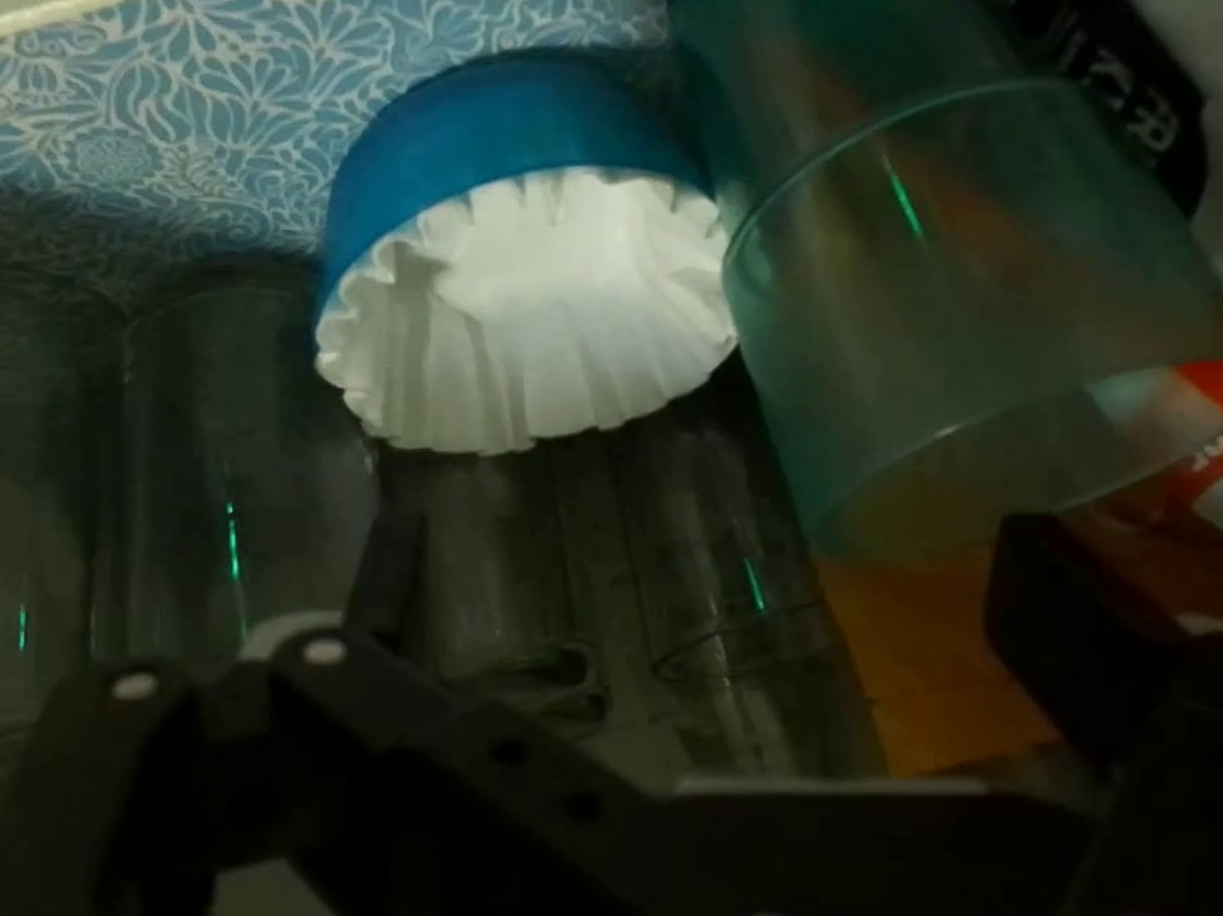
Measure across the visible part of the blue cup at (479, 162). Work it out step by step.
Physical size ≈ 8.7 cm
Edges: (327, 212), (654, 106)
Apparent size = sqrt((654 - 327)^2 + (212 - 106)^2) = 344 px
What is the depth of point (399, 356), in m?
0.305
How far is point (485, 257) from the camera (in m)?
0.313
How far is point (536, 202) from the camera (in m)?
0.238
